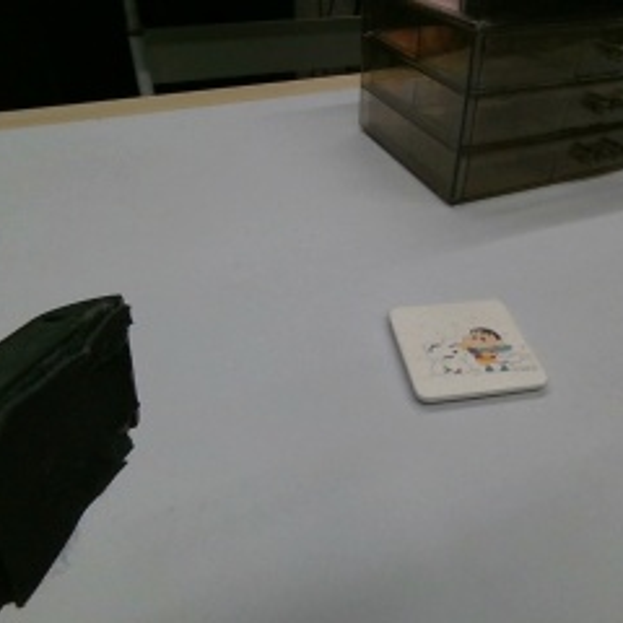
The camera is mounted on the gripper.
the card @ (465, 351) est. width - 5.8cm
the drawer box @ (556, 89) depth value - 33.6cm
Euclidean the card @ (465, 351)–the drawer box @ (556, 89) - 18.9cm
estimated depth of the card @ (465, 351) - 24.4cm
